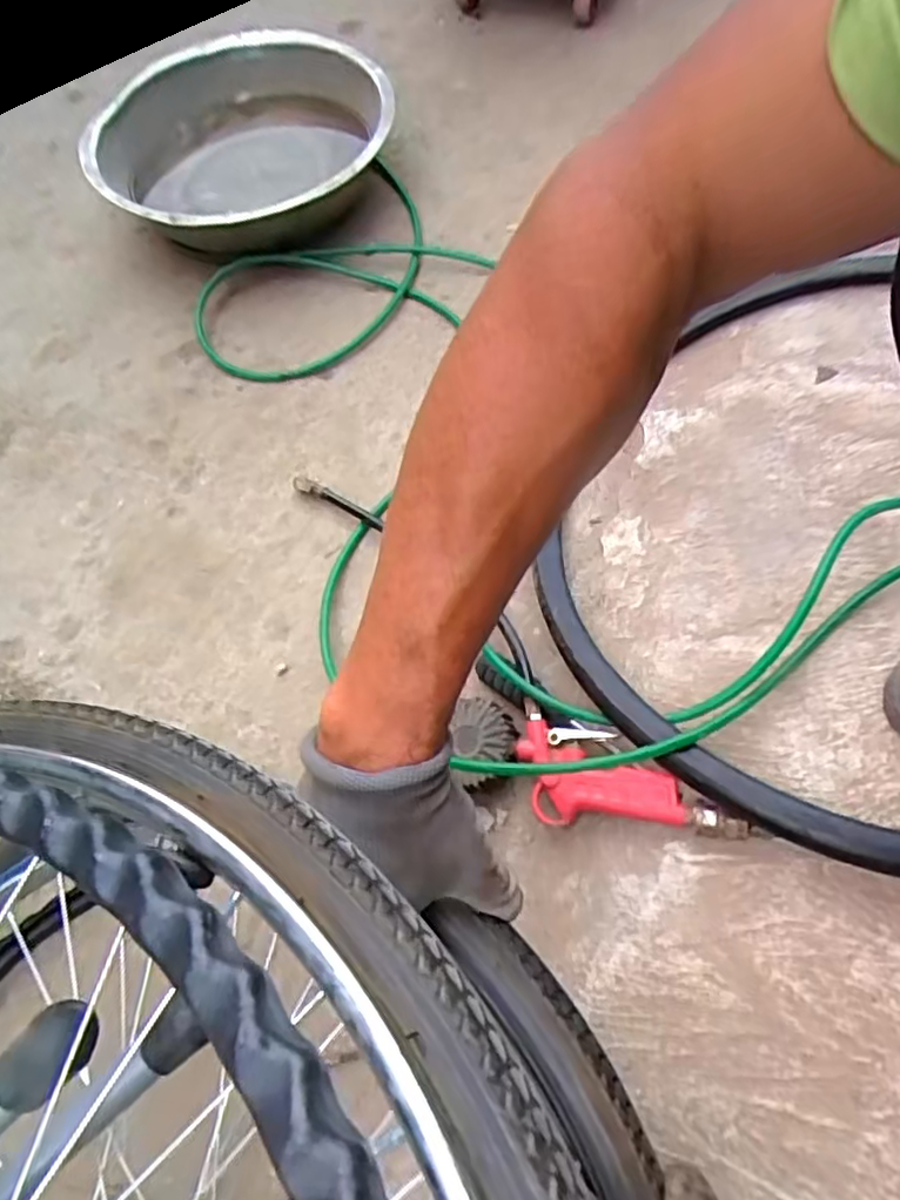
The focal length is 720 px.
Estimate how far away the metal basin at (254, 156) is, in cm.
92.2
